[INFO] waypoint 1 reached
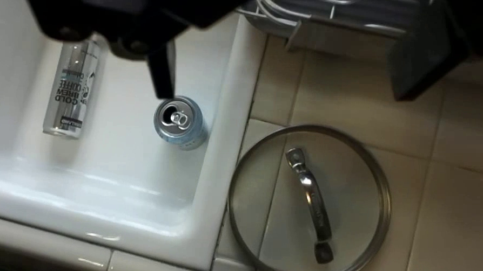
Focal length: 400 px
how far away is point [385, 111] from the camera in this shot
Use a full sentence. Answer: From where the picture was taken, point [385, 111] is about 14.2 inches away.
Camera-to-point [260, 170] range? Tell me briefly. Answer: The camera depth at point [260, 170] is 13.8 inches.
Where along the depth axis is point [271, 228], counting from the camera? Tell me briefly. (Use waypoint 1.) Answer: Measured from the camera, point [271, 228] is 13.8 inches away.
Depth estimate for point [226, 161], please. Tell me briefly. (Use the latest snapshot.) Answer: The range from the camera to point [226, 161] is 13.4 inches.
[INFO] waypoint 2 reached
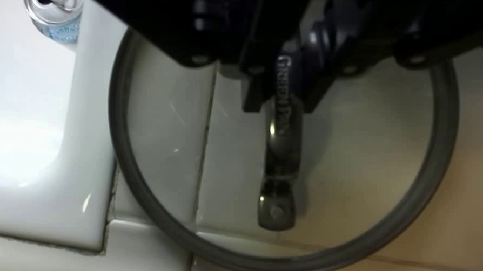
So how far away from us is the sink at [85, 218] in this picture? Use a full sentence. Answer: Relative to the camera, the sink at [85, 218] sits at a depth of 6.6 inches.
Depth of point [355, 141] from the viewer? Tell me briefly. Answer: The camera depth at point [355, 141] is 6.6 inches.
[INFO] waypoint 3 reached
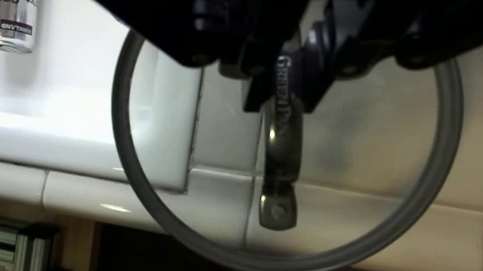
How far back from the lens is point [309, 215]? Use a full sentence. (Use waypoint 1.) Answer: Seen from the camera, point [309, 215] lies at a depth of 14.0 inches.
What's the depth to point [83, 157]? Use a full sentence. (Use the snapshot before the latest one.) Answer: From where the picture was taken, point [83, 157] is about 6.7 inches away.
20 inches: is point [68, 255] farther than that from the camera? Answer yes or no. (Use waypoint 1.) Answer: No.
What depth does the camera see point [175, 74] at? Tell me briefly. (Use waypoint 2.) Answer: In camera coordinates, point [175, 74] has a depth of 6.6 inches.
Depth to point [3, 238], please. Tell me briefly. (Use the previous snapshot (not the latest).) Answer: The distance from the camera to point [3, 238] is 6.8 inches.
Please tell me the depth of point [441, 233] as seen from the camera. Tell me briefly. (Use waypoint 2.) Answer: The distance between the lens and point [441, 233] is 6.7 inches.
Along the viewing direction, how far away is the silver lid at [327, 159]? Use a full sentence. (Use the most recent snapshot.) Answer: From the lens, the silver lid at [327, 159] is about 9.0 inches away.
